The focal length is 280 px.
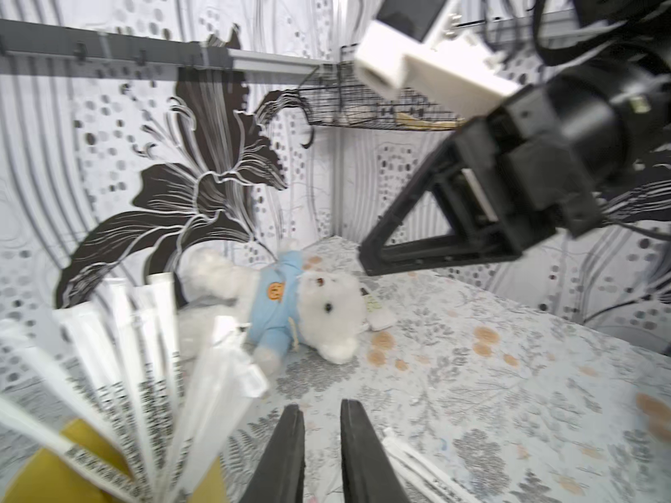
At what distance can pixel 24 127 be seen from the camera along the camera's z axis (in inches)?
13.90

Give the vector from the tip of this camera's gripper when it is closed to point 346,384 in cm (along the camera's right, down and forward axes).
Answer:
(2.1, 13.0, 32.0)

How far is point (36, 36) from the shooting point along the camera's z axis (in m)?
0.31

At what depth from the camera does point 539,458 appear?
0.34 m

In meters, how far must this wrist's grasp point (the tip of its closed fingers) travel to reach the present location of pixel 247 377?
0.07

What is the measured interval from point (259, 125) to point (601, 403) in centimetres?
73.5

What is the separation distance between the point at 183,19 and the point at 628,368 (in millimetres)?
881

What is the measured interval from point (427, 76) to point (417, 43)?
1.6cm

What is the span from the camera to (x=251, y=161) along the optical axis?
633mm

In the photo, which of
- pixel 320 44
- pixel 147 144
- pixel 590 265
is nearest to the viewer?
pixel 147 144

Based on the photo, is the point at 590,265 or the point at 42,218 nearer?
the point at 42,218

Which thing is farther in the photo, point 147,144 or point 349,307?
point 147,144

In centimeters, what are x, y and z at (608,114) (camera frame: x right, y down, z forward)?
(12.3, -5.8, 13.6)

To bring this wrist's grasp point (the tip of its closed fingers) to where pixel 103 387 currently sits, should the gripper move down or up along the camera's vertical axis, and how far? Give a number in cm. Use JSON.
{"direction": "down", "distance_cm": 4.2}

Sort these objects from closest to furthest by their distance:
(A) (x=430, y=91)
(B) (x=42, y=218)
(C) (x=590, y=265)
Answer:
(A) (x=430, y=91) < (B) (x=42, y=218) < (C) (x=590, y=265)

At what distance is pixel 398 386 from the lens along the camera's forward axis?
0.42 meters

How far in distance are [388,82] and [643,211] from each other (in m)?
0.57

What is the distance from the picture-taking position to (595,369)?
0.46 metres

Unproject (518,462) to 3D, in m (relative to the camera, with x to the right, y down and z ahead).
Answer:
(0.209, 0.227, 0.337)

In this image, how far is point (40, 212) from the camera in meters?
0.39

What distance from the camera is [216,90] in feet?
1.75

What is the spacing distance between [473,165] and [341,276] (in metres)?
0.35

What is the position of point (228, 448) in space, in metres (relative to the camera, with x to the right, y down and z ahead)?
(-0.128, 0.219, 0.329)

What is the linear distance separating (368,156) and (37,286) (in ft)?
2.35

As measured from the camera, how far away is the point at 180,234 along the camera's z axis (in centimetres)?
55.1

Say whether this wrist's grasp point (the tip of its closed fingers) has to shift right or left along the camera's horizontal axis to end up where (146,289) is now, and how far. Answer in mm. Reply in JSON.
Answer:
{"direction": "left", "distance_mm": 137}

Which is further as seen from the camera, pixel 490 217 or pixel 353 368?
pixel 353 368
